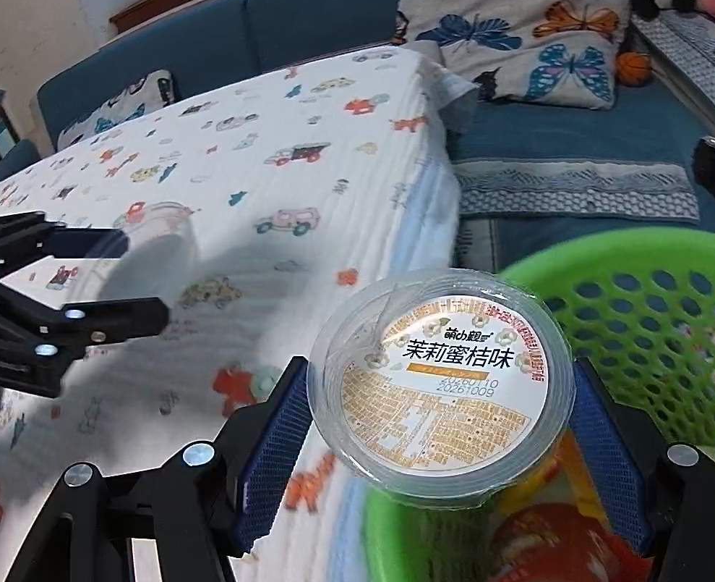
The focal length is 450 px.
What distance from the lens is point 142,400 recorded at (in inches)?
9.40

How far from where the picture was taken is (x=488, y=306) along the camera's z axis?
0.122m

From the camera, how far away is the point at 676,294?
8.17 inches

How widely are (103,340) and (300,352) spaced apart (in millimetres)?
101

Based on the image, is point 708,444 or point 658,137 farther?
point 658,137

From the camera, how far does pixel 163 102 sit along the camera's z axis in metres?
1.242

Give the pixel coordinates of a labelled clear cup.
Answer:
[440,381]

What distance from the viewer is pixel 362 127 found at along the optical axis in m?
0.363

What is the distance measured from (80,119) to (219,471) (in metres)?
1.749

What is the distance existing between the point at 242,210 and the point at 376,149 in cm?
11.4

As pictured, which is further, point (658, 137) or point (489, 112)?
point (489, 112)

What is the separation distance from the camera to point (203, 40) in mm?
1166

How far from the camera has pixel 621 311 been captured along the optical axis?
0.750 feet

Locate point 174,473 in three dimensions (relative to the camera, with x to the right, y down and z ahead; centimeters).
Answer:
(-3.6, 3.5, 7.6)

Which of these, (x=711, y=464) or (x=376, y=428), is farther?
(x=376, y=428)

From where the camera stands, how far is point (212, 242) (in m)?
0.316

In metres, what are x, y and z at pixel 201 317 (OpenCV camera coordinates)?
(-0.099, 0.018, 0.269)

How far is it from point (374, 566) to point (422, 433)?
0.276 feet
